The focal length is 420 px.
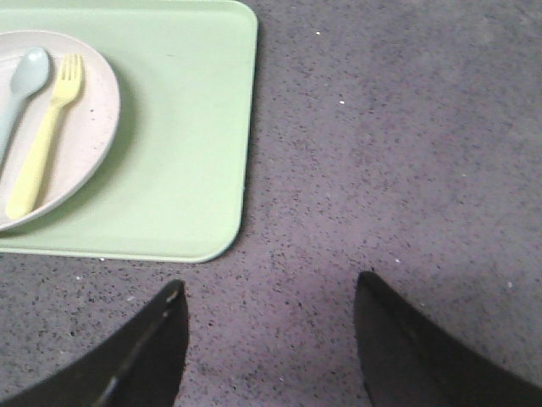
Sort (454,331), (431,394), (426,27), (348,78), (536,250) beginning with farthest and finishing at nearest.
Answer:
(426,27)
(348,78)
(536,250)
(454,331)
(431,394)

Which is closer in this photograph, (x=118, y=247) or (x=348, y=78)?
(x=118, y=247)

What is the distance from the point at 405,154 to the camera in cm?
34.4

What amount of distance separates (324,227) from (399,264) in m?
0.060

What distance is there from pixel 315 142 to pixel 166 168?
4.96 inches

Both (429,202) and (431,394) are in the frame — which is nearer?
(431,394)

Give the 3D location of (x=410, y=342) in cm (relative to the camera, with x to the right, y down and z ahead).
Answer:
(2.7, 2.8, 7.9)

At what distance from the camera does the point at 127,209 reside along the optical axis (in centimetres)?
32.8

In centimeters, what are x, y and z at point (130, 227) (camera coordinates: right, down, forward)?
(-10.6, 2.6, 32.1)

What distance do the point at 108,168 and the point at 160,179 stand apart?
0.148 feet

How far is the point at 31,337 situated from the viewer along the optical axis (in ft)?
0.951

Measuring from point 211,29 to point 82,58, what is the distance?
0.122 metres

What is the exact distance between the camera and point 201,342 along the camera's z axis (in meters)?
0.285

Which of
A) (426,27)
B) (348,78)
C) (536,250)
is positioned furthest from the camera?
(426,27)

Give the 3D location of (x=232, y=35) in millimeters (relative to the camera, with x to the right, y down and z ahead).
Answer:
(-35, -153, 406)

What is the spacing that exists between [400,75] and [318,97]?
7.8 cm

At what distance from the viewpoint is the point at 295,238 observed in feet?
1.032

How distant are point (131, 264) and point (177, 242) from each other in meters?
0.037

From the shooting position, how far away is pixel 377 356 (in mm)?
96

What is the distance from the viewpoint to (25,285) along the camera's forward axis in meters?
0.305

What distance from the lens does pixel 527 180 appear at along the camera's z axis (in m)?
0.330

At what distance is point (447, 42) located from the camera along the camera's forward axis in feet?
1.298
